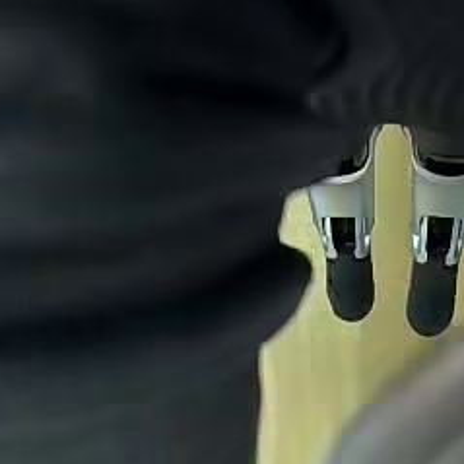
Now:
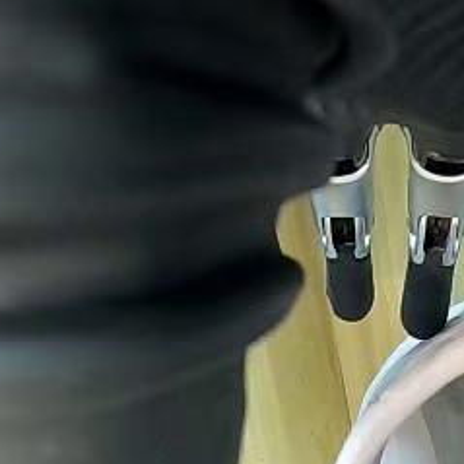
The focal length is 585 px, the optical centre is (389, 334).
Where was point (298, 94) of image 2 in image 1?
on the gripper
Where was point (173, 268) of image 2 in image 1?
on the gripper
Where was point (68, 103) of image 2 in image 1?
on the gripper
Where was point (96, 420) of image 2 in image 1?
on the gripper
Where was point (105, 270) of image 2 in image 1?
on the gripper
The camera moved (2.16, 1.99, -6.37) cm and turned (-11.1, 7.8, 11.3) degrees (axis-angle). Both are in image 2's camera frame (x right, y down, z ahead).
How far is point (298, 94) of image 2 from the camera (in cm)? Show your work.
Same point in image 1: it moves with the camera, so can't triangulate
Estimated depth ≈ 5.0 cm
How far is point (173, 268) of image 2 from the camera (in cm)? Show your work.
Same point in image 1: it moves with the camera, so can't triangulate
Estimated depth ≈ 4.7 cm
